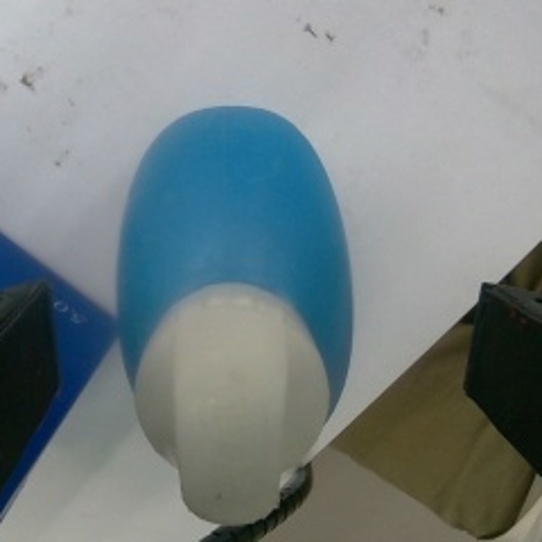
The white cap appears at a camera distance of 7.1 cm.
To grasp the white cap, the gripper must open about 2.9 cm.
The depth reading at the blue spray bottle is 8.5 cm.
